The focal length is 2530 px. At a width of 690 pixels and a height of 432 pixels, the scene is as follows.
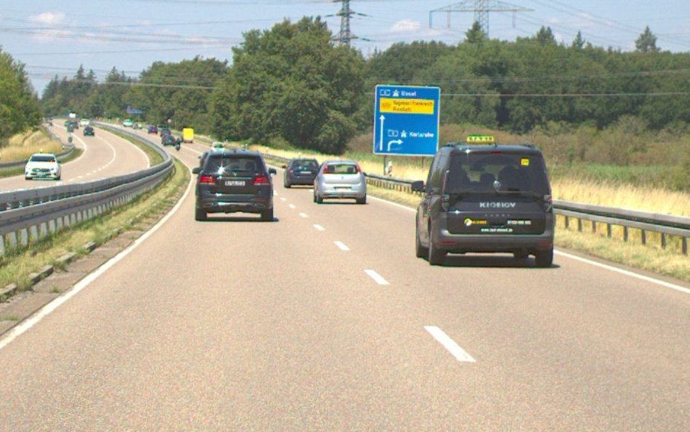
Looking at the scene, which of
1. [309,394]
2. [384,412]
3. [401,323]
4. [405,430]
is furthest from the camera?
[401,323]

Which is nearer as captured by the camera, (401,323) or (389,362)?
(389,362)

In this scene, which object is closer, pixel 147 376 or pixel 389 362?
pixel 147 376

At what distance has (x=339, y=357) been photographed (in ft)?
63.0

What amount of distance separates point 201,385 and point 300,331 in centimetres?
529

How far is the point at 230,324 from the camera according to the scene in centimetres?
2305

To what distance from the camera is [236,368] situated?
59.9 feet

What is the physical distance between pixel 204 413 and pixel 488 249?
21.7 meters

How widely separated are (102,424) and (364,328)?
8.71 meters

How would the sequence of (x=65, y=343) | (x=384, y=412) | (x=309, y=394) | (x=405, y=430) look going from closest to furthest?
1. (x=405, y=430)
2. (x=384, y=412)
3. (x=309, y=394)
4. (x=65, y=343)

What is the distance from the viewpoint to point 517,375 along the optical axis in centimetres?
1798

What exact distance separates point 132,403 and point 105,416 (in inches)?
25.9

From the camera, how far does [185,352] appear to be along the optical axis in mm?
19574

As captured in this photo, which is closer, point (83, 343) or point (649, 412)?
point (649, 412)

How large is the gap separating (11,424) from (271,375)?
356cm

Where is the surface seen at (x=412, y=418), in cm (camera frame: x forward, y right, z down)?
(1496, 40, 119)

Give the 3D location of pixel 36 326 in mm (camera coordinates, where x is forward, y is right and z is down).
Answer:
(22358, -2732, 970)

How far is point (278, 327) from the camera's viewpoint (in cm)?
2273

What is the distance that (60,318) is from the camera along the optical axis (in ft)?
77.5

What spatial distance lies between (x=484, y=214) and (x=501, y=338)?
14155 millimetres

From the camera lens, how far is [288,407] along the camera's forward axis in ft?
50.7

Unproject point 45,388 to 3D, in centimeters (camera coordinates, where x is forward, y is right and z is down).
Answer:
(1650, -196, 112)

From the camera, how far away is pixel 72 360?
18.7 m
